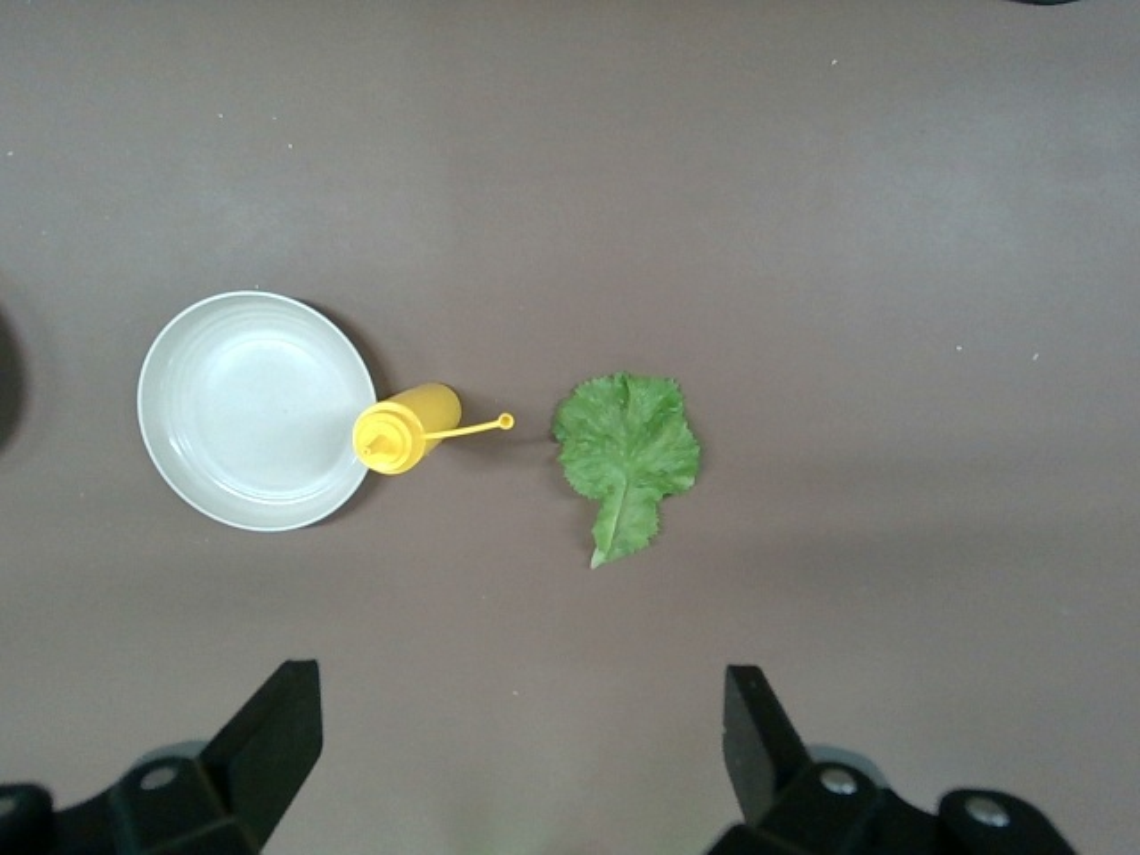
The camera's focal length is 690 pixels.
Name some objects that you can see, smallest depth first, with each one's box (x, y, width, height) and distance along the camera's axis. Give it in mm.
yellow squeeze bottle: [353, 383, 162, 93], 431 mm
green lettuce leaf: [552, 372, 148, 194], 571 mm
white plate: [137, 292, 239, 239], 580 mm

